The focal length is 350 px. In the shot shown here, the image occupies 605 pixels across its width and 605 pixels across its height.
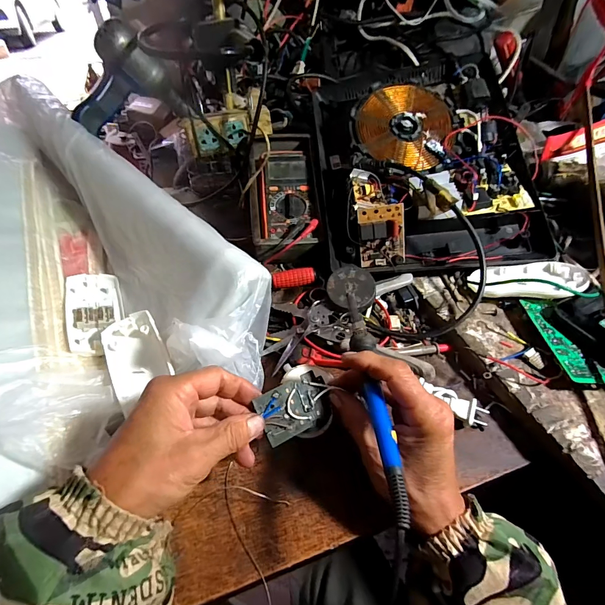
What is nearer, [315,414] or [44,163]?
[315,414]

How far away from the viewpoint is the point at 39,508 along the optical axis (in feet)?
0.67

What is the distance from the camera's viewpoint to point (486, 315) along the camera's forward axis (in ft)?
1.37

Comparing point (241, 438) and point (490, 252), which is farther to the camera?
point (490, 252)

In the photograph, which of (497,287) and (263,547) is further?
(497,287)

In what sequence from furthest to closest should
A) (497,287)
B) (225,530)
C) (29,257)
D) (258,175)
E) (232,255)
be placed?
(258,175)
(497,287)
(29,257)
(232,255)
(225,530)

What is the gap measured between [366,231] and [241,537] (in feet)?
1.13

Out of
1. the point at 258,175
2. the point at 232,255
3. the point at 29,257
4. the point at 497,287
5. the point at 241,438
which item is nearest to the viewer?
the point at 241,438

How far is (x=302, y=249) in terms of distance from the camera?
50.5 cm

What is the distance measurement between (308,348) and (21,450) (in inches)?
10.20

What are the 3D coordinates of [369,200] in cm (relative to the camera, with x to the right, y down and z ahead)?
(8.8, -13.3, 46.3)

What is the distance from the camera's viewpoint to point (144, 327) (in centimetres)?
35.7

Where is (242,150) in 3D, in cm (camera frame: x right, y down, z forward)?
(-9.8, -24.6, 57.6)

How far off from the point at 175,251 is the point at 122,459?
207mm

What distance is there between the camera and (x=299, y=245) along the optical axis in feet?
1.66

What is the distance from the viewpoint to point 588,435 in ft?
1.04

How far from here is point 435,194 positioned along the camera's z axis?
428mm

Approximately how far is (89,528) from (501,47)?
85.2 cm

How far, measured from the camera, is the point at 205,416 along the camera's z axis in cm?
29.4

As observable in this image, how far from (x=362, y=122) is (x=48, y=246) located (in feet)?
1.46

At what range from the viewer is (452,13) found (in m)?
0.69

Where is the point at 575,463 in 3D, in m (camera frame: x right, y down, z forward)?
(0.234, 0.138, 0.304)

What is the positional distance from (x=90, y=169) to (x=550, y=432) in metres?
0.56
